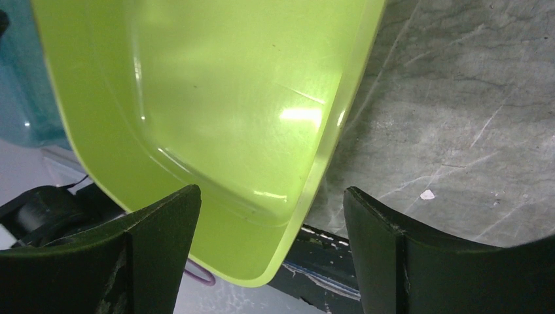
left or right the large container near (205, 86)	Left.
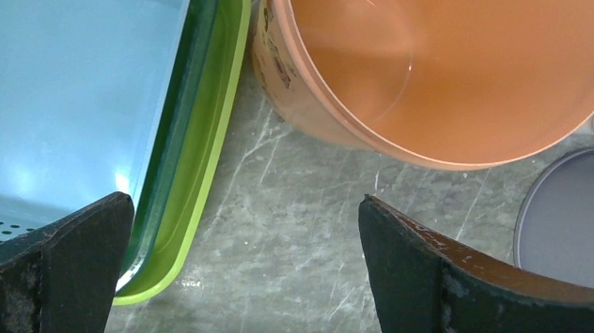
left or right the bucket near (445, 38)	Right.
